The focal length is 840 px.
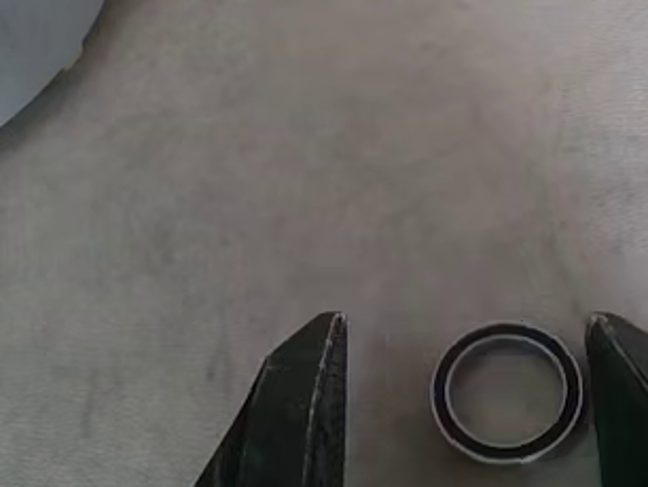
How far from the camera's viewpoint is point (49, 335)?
0.139 meters

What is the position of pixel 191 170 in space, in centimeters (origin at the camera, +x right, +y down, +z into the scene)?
(-2.3, -1.3, 15.0)

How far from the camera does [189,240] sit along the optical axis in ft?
0.463

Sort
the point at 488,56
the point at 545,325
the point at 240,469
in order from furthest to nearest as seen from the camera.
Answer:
the point at 488,56 > the point at 545,325 > the point at 240,469

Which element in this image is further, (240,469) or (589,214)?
(589,214)

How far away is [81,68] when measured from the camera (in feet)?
0.573

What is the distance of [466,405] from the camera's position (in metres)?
0.112

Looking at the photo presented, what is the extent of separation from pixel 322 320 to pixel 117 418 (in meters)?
0.047

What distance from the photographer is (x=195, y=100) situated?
159 mm

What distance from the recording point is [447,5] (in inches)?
6.06

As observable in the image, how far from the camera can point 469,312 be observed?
11.9cm

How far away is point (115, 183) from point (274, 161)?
30 mm

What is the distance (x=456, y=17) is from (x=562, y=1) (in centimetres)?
1.9

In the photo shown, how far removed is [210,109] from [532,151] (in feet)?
0.199

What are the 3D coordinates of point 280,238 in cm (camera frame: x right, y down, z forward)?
(-0.7, -0.1, 13.6)

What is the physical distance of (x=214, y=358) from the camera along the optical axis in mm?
127
